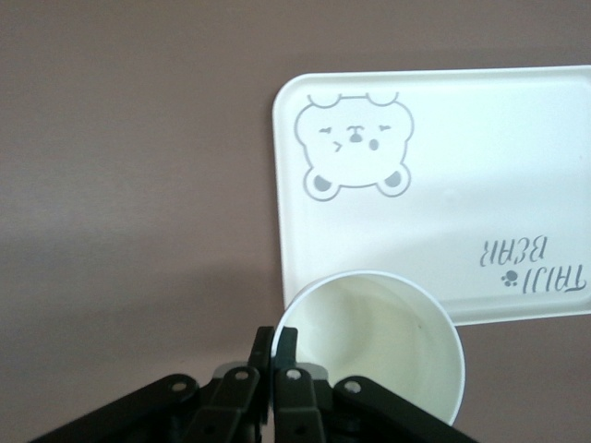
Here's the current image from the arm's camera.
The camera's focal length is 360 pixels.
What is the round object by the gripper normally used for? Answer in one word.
Drinking

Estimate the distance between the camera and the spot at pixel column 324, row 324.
Roughly 21.7cm.

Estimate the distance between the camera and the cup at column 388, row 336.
Roughly 20.5cm.

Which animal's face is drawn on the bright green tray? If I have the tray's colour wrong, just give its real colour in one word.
White

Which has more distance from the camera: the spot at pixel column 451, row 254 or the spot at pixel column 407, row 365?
The spot at pixel column 451, row 254.

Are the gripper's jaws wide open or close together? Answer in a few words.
Close together

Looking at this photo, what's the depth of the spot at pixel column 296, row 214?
Roughly 30.6cm.

